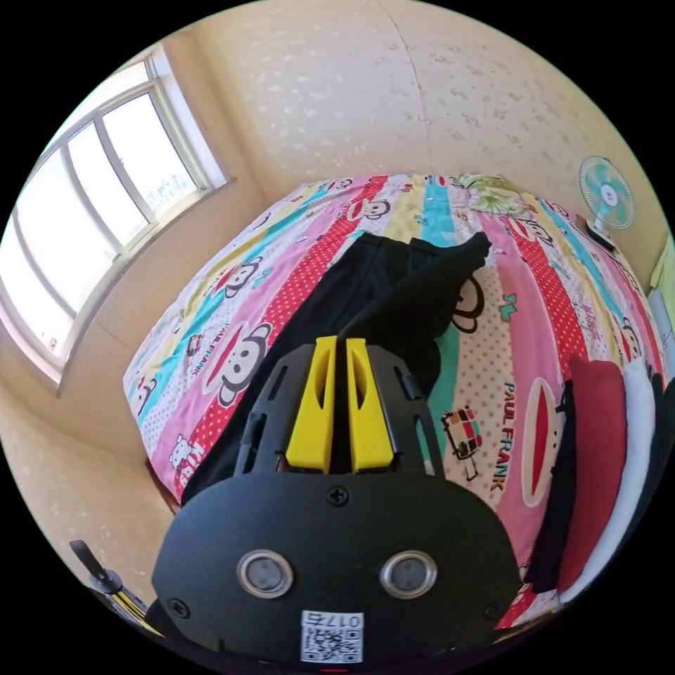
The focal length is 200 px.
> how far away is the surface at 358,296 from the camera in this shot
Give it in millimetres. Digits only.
500
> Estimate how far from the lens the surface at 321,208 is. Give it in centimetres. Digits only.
96.9
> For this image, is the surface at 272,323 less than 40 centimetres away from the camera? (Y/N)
N
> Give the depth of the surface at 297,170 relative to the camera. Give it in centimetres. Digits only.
132.6
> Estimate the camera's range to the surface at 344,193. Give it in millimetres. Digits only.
1032
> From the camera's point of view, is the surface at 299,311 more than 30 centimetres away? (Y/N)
Y
